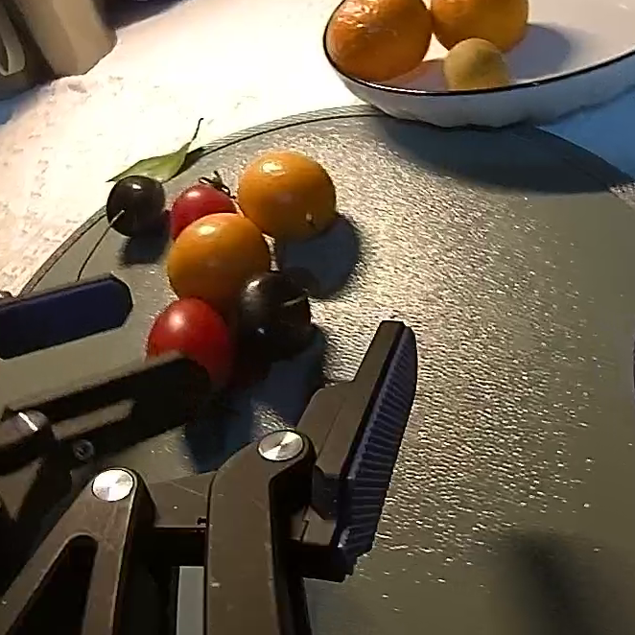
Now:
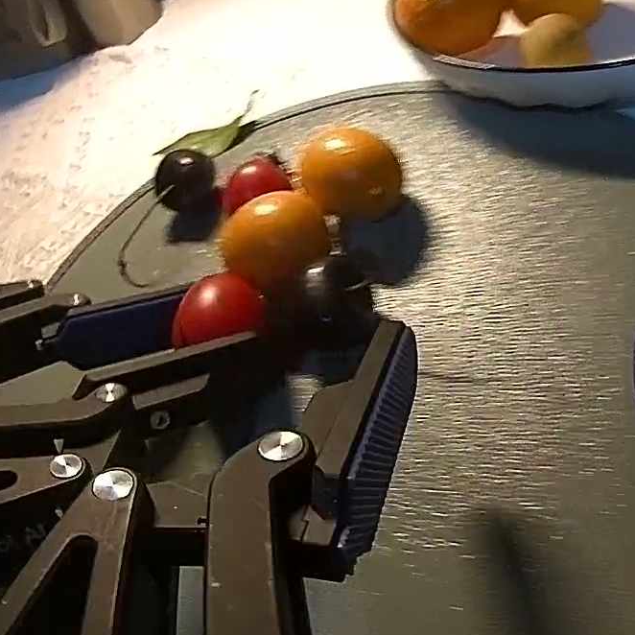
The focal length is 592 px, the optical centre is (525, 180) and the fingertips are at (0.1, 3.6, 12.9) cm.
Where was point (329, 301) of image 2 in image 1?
[264, 315]
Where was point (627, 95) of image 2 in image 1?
[544, 113]
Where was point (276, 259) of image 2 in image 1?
[218, 277]
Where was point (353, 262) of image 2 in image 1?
[288, 279]
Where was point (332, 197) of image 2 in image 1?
[268, 218]
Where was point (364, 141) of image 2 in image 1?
[299, 164]
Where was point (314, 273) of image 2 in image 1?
[251, 289]
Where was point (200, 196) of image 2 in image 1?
[151, 220]
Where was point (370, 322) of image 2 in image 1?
[305, 335]
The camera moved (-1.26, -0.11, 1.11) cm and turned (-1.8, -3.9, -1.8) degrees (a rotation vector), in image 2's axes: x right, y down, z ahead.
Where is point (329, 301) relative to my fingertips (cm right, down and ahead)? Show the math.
Same point in image 1: (264, 315)
Lens distortion: too large to triangulate
Depth ≈ 14.9 cm
Right of the camera ≈ -5.2 cm
Down from the camera ≈ 3.2 cm
From the fingertips = (right, down, depth) - fingertips = (-5.2, 3.2, 14.9) - (0.1, 3.6, 12.9) = (-5.3, -0.4, 2.0) cm
Is that point where the fingertips would close? no
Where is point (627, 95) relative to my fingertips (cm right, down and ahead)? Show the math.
Same point in image 1: (544, 113)
Lens distortion: small
Corrected for the turn = (544, 113) rotated by (1.8, 3.9, 1.8) degrees = (587, 95)
Shift in x = 587 - 627 = -40 px
Pixels from centre = 587 - 525 = 62 px
Depth = (focal length * move right - pixels from centre * move ahead) / shift = (592 * (-1.26) - 62 * 1.11) / (-40) = (-745.92 - 68.82) / (-40) = -814.74 / (-40) = 20.4 cm
Right of the camera = (x - centre x) * depth / focal length = (627 - 525) * 20.4 / 592 = 3.5 cm
Down from the camera = (y - centre y) * depth / focal length = (95 - 180) * 20.4 / 592 = -2.9 cm
From the fingertips = (right, down, depth) - fingertips = (3.5, -2.9, 20.4) - (0.1, 3.6, 12.9) = (3.4, -6.5, 7.5) cm
Is that point where the fingertips would close? no
